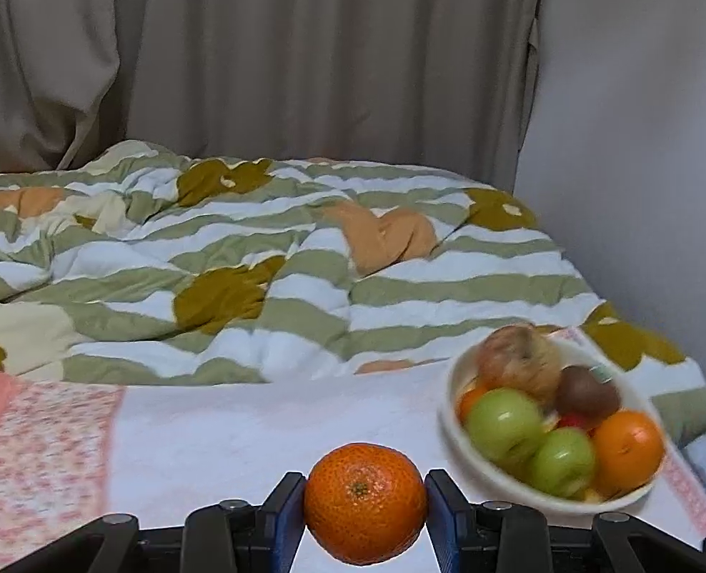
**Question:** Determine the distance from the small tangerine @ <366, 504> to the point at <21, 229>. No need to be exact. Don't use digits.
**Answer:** one hundred three centimetres

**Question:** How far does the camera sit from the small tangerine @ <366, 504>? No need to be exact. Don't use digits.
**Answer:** twelve centimetres

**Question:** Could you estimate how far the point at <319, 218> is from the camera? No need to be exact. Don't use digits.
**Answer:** one hundred four centimetres

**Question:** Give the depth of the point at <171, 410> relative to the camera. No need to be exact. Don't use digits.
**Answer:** forty-one centimetres

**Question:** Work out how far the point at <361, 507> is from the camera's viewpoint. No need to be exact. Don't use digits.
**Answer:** twelve centimetres

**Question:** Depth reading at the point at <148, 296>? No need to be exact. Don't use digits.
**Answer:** eighty-one centimetres

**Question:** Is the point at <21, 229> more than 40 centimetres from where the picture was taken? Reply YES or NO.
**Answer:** YES

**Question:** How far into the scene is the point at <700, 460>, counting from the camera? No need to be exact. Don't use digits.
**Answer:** seventy-seven centimetres

